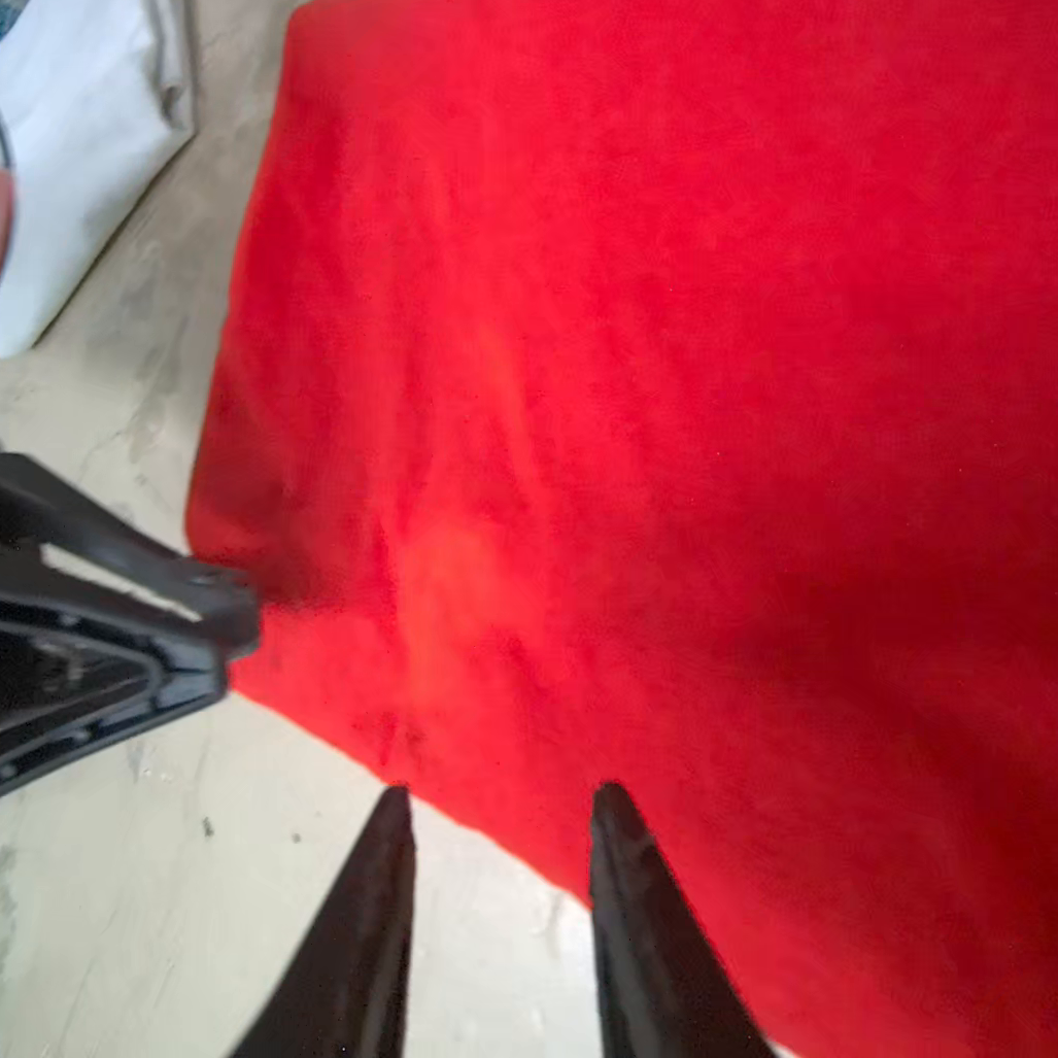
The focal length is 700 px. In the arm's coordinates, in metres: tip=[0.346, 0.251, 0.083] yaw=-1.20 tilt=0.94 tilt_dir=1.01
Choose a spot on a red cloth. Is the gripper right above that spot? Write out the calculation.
Red cloth: pixel (845, 429)
Spot straight below the gripper: (668, 764)
Error right in the image ≈ 0.039 m
Error up in the image ≈ 0.054 m
Image right, in the arm's axes = (cos(yaw), sin(yaw)) = (cos(-1.20), sin(-1.20)) = (0.362, -0.932)
Image up, in the arm's axes = (-sin(yaw), cos(yaw)) = (0.932, 0.362)
Move = error right × image right + error up × image up = 0.039 × (0.362, -0.932) + 0.054 × (0.932, 0.362) = (0.064, -0.017) m
Target = tip + move = (0.346, 0.251) + (0.064, -0.017) = (0.410, 0.234) m
Length of the move = √(0.064² + (-0.017)²) = 0.066 m
Lined up (within 0.02 m)? 0.066 ≥ 0.02, so no
